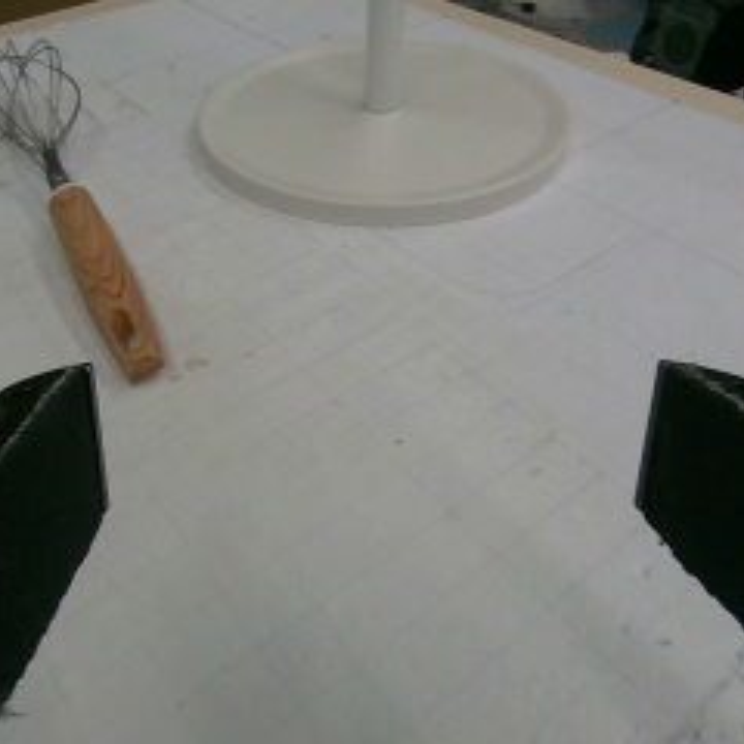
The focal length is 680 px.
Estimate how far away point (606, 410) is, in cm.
23.3
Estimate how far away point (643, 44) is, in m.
1.48
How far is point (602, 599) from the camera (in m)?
0.18
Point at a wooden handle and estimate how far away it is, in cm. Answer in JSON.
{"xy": [100, 271], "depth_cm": 27.3}
